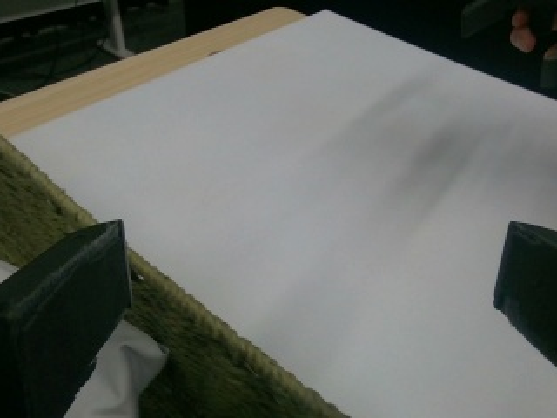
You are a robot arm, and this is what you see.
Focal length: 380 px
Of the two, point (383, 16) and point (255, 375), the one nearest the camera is point (255, 375).
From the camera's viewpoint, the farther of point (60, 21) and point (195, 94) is point (60, 21).
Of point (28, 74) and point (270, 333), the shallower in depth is point (270, 333).
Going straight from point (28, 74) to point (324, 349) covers 74 inches.
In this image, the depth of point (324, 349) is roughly 10 inches.
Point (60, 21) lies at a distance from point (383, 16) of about 66 inches.
